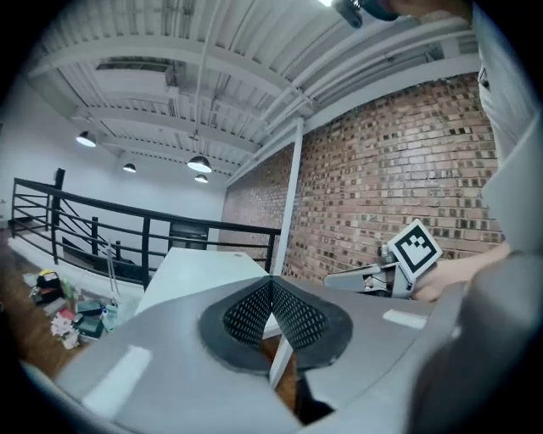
Judging by eye, the spot at pixel (271, 174) is 242 cm from the camera.
Looking through the camera, the spot at pixel (248, 177) is about 364 cm away.
In camera coordinates, the spot at pixel (312, 241) has a depth of 132 cm.
Looking at the spot at pixel (315, 107) and the spot at pixel (203, 280), the camera sits closer to the spot at pixel (203, 280).
